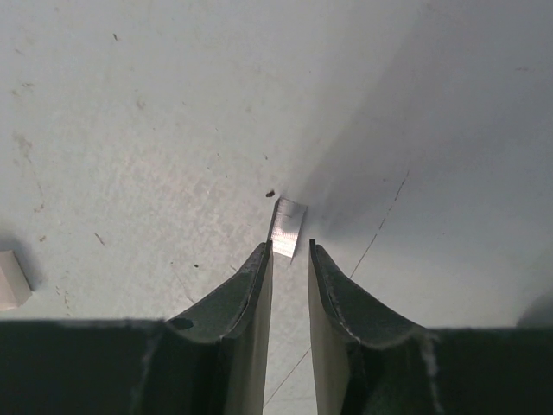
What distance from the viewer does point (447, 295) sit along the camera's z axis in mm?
153

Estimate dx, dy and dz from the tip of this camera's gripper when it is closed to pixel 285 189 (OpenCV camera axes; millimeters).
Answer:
(-1, -24, 4)

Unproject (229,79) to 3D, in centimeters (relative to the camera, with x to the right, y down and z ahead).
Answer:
(-1.8, -4.8, 14.2)

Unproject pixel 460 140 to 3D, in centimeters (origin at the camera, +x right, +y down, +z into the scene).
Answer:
(6.5, -2.4, 12.8)

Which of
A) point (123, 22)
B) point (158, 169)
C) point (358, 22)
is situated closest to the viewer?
point (358, 22)

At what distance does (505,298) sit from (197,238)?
0.442 ft

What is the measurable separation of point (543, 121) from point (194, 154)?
0.129 metres

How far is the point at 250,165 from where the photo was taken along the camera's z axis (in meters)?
0.154

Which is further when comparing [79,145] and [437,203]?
[79,145]

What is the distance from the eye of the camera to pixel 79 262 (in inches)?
8.05

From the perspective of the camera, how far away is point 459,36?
0.380ft

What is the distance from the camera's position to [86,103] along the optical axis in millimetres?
164

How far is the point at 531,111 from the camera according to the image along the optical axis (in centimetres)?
11.8

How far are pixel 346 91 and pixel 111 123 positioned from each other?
0.101 m

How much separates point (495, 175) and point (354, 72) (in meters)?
0.062

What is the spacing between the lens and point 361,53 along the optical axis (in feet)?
0.412

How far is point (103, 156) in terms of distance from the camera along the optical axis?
0.172 meters

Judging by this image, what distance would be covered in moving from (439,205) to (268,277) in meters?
0.071

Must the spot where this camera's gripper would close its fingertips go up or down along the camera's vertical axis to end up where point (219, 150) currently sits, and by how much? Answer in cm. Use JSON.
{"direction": "up", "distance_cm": 4.1}

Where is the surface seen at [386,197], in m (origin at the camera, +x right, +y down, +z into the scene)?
(0.043, -0.004, 0.143)

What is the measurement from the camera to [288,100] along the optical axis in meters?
0.139

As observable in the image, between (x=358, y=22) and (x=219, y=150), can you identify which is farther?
(x=219, y=150)

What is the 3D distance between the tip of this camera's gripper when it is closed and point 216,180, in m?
0.044

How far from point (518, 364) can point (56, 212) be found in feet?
0.691

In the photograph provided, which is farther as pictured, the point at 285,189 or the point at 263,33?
the point at 285,189

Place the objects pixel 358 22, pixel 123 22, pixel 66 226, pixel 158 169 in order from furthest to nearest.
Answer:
pixel 66 226 → pixel 158 169 → pixel 123 22 → pixel 358 22

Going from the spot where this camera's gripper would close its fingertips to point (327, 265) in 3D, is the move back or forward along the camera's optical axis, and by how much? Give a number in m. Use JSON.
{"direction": "back", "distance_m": 0.036}
